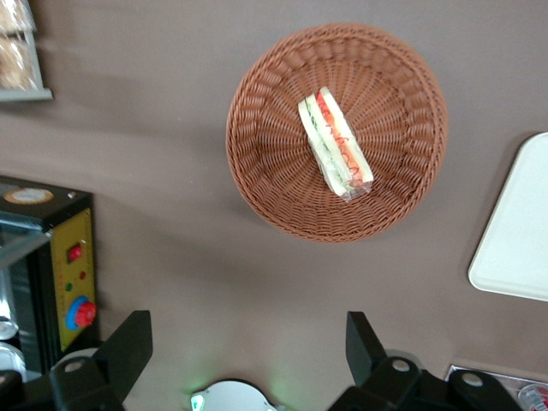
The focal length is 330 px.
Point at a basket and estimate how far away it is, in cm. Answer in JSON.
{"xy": [257, 163], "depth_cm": 50.5}
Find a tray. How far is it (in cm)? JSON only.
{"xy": [514, 248], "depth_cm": 53.3}
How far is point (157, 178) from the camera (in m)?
0.547
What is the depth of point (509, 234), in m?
0.525
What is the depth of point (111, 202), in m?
0.570
